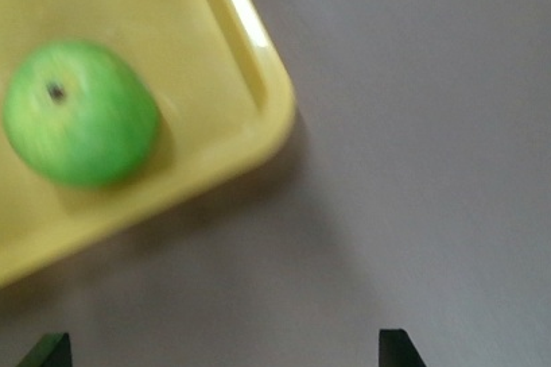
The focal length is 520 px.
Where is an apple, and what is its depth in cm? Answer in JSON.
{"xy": [78, 111], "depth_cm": 25.0}
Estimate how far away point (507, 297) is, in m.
0.268
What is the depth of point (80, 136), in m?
0.254
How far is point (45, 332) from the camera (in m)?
0.307
